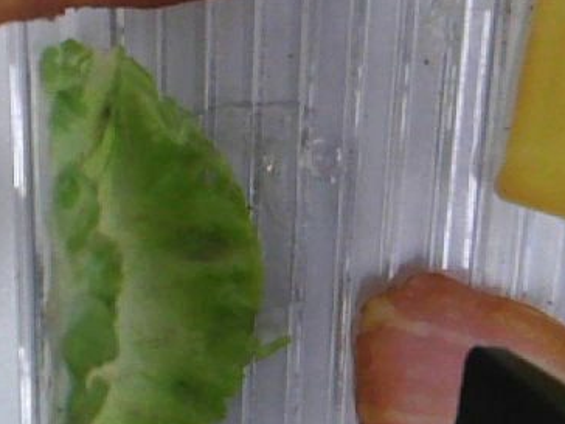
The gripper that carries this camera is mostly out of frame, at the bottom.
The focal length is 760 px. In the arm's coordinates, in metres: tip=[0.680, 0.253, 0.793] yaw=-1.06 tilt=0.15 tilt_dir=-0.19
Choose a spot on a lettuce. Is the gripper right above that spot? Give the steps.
Lettuce: pixel (157, 253)
Going straight down, the gripper lands at: (152, 284)
Gap right in the image ≈ 0.001 m
Gap up in the image ≈ 0.008 m
Image right, in the arm's axes = (cos(yaw), sin(yaw)) = (cos(-1.06), sin(-1.06)) = (0.489, -0.872)
Image up, in the arm's axes = (-sin(yaw), cos(yaw)) = (0.872, 0.489)
Move = gap right × image right + gap up × image up = 0.001 × (0.489, -0.872) + 0.008 × (0.872, 0.489) = (0.007, 0.003) m
New position = tip + move = (0.680, 0.253) + (0.007, 0.003) = (0.687, 0.256) m
Length of the move = √(0.007² + 0.003²) = 0.008 m
Lined up (within 0.02 m)? 0.008 < 0.02, so yes
